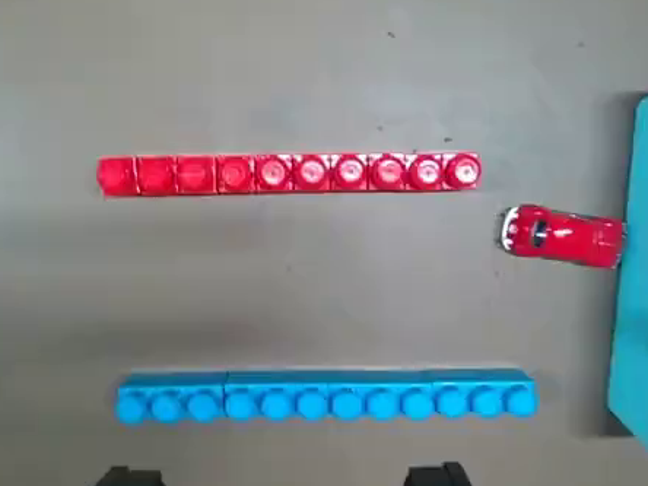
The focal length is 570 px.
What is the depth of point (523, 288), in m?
0.531
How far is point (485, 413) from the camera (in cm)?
50.8
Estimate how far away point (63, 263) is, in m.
0.512
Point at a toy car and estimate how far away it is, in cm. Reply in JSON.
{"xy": [533, 232], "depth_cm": 49.7}
